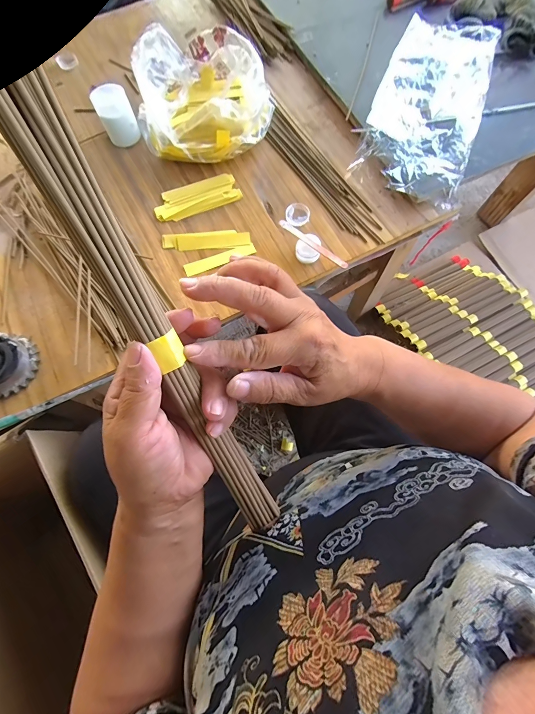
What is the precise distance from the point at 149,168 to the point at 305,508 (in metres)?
0.576

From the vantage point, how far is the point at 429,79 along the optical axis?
52.1cm

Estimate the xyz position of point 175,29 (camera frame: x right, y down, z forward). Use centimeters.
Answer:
(-19.2, -68.0, 63.8)

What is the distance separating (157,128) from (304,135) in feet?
0.814

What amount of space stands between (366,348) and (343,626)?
16.8cm

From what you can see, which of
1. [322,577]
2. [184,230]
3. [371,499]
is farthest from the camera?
[184,230]

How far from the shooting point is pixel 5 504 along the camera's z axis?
2.118ft

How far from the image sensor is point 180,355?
183 millimetres

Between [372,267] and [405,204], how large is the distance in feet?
0.564

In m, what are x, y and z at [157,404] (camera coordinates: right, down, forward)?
(-0.063, 0.027, 0.176)

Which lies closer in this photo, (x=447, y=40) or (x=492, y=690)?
(x=492, y=690)

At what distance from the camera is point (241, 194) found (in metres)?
0.503

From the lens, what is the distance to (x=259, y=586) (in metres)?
0.189

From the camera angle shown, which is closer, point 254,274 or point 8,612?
point 254,274

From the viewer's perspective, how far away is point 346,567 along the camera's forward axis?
0.178 metres

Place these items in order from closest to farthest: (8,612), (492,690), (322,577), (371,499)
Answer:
(492,690) → (322,577) → (371,499) → (8,612)

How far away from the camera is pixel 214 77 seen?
1.883 ft

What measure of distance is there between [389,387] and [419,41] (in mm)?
680

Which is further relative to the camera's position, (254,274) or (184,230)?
(184,230)

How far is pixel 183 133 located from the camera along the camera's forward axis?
0.477m

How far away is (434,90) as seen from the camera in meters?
0.517

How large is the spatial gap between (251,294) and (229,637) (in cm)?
20.1

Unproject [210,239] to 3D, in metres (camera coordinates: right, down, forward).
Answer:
(-0.088, -0.183, 0.478)
